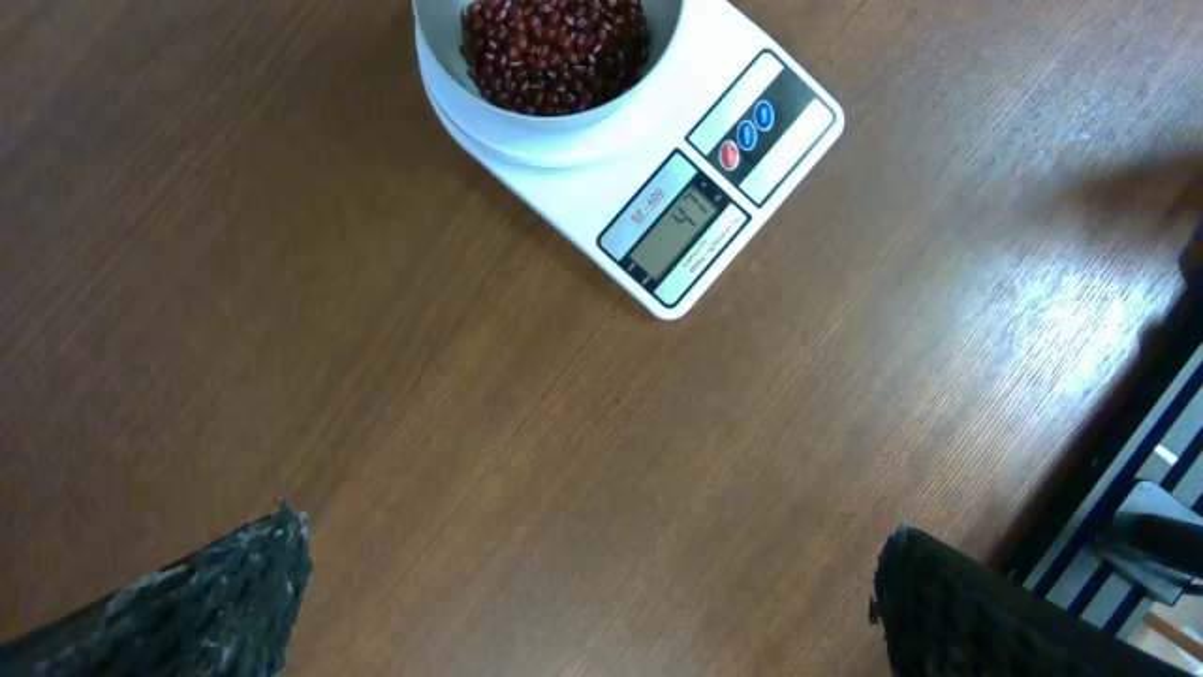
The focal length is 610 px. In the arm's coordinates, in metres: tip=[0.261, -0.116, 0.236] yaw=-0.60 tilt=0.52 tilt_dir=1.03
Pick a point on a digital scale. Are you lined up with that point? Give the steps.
Digital scale: pixel (724, 179)
Where the gripper would land: (616, 427)
Offset right in the picture ≈ 0.058 m
Offset up in the picture ≈ 0.135 m
Picture right, in the arm's axes = (cos(yaw), sin(yaw)) = (cos(-0.60), sin(-0.60)) = (0.825, -0.565)
Picture up, in the arm's axes = (-sin(yaw), cos(yaw)) = (0.565, 0.825)
Move = offset right × picture right + offset up × picture up = 0.058 × (0.825, -0.565) + 0.135 × (0.565, 0.825) = (0.124, 0.079) m
New position = tip + move = (0.261, -0.116) + (0.124, 0.079) = (0.385, -0.037) m
Length of the move = √(0.124² + 0.079²) = 0.147 m
Lined up (within 0.02 m)? 0.147 ≥ 0.02, so no
